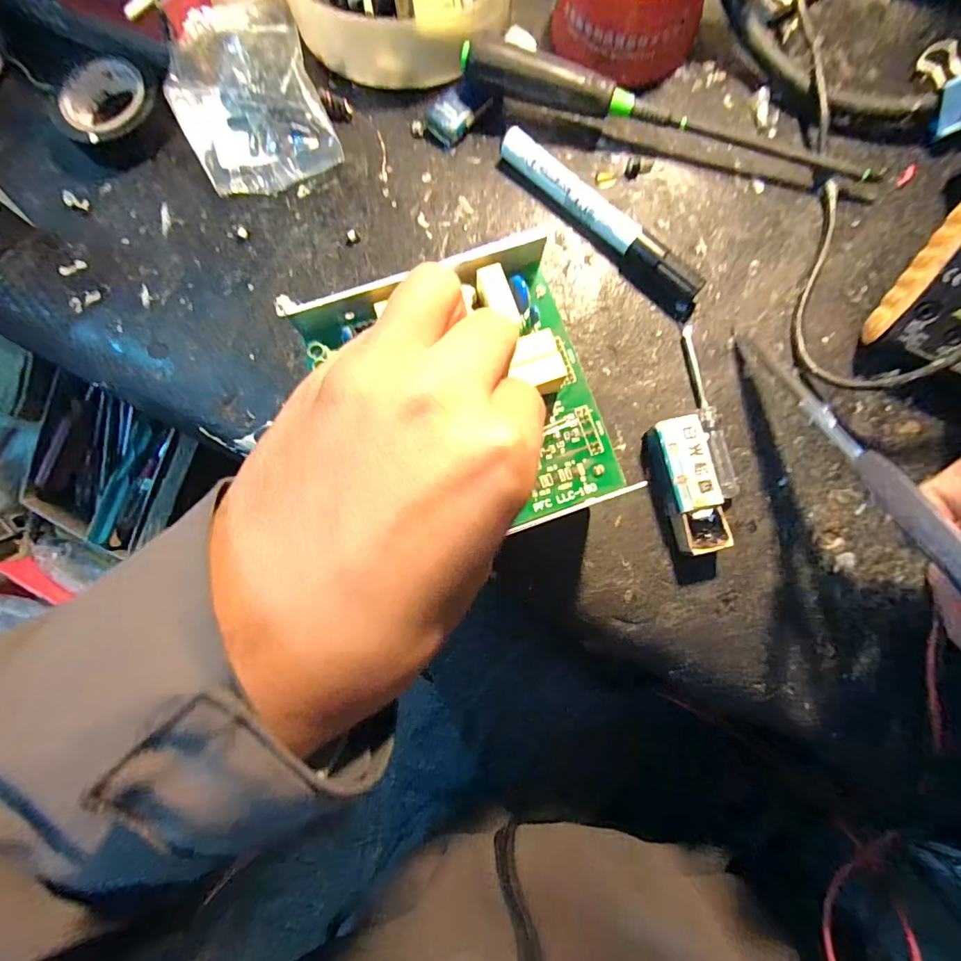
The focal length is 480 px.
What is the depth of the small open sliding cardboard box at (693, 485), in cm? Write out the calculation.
Opposite edges: (677, 417), (707, 554)
Real span across the line of sight ≈ 7.2 cm
Span in pixels = √((707 − 677)² + (554 − 417)²) = 140 px
Distance from the camera = focal length × real span ÷ span in pixels = 480 × 7.2 ÷ 140 = 24.7 cm
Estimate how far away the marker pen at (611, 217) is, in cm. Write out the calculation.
Opposite edges: (503, 138), (697, 294)
Real span across the line of sight ≈ 14.0 cm
Span in pixels = √((697 − 503)² + (294 − 138)²) = 249 px
Distance from the camera = focal length × real span ÷ span in pixels = 480 × 14.0 ÷ 249 = 27.0 cm
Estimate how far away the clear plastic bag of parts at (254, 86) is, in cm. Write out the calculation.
Opposite edges: (203, 7), (276, 195)
Real span across the line of sight ≈ 11.7 cm
Span in pixels = √((276 − 203)² + (195 − 7)²) = 202 px
Distance from the camera = focal length × real span ÷ span in pixels = 480 × 11.7 ÷ 202 = 27.8 cm
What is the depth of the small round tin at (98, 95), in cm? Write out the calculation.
Opposite edges: (55, 99), (155, 99)
Real span across the line of sight ≈ 6.0 cm
Span in pixels = 155 − 55 = 100 px
Distance from the camera = focal length × real span ÷ span in pixels = 480 × 6.0 ÷ 100 = 28.8 cm
